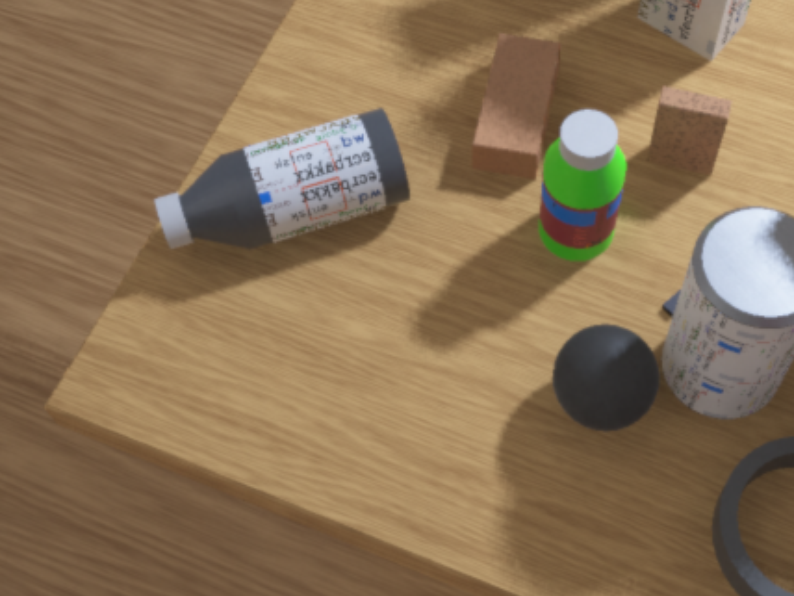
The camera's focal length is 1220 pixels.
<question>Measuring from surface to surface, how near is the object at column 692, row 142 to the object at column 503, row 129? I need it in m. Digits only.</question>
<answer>0.064</answer>
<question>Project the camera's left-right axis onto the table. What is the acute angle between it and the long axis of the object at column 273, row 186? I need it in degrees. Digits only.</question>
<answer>18</answer>
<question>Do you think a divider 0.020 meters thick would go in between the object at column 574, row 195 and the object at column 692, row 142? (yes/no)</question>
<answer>Yes.</answer>
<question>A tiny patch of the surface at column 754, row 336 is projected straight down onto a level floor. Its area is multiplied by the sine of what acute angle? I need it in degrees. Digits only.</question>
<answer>0</answer>
